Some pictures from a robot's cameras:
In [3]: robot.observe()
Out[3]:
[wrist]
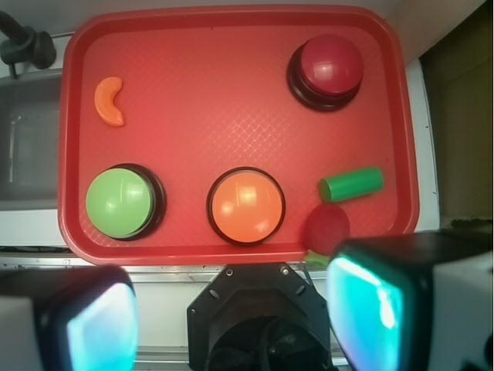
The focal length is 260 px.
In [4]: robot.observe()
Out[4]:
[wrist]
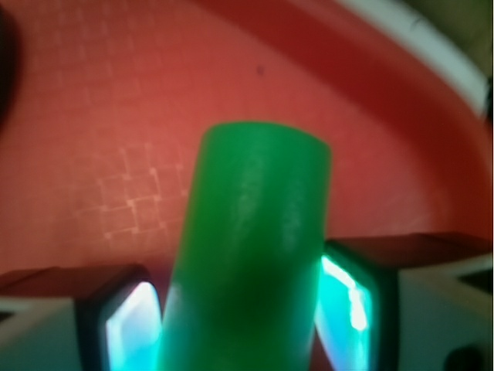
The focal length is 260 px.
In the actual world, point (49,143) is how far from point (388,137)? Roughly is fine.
around 5 inches

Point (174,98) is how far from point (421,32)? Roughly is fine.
around 5 inches

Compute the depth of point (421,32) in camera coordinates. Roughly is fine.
around 4 inches

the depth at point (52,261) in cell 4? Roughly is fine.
around 4 inches

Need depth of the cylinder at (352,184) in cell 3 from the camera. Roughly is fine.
around 11 inches

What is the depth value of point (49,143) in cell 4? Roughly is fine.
around 4 inches

